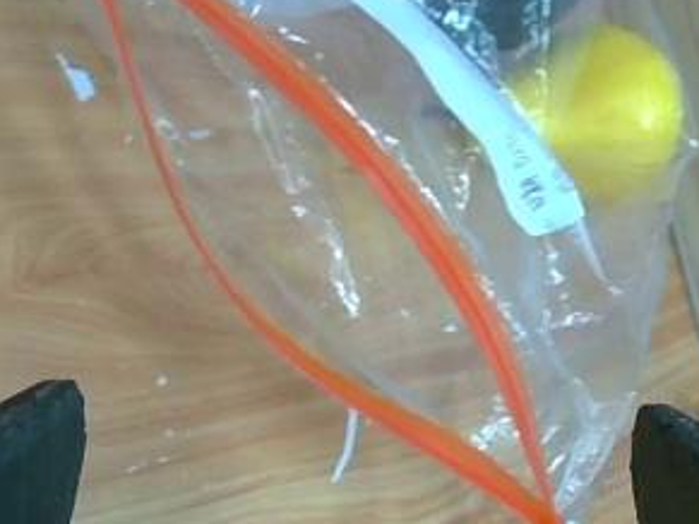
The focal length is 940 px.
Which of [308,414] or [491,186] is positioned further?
[308,414]

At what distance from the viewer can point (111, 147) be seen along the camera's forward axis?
0.872 ft

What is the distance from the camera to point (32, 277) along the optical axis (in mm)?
239

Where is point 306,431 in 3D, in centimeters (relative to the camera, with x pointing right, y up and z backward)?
(-1.4, -5.3, -29.4)

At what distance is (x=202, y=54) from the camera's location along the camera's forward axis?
11.79 inches

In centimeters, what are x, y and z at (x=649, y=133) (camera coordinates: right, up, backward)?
(11.6, 5.0, -36.5)

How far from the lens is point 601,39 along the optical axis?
36.3 centimetres

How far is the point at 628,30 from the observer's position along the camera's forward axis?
0.37 m

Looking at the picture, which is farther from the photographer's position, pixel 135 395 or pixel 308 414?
pixel 308 414

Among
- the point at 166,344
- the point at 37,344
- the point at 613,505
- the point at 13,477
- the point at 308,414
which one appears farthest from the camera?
the point at 613,505

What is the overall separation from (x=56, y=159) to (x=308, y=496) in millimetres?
125

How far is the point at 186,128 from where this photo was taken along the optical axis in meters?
0.29

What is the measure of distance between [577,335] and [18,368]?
156 millimetres

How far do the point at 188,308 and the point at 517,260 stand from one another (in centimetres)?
9.5

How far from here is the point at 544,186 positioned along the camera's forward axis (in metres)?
0.26

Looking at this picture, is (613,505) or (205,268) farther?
(613,505)

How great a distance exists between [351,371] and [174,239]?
72 millimetres

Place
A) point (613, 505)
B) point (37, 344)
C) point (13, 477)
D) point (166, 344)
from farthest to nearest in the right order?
point (613, 505) > point (166, 344) > point (37, 344) > point (13, 477)

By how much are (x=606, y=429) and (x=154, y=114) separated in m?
0.17

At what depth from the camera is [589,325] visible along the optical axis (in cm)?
27.8

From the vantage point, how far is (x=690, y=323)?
51.4 centimetres

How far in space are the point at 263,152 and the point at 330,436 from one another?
0.09 m

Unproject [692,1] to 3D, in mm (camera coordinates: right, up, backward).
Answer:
(181, 137, -497)
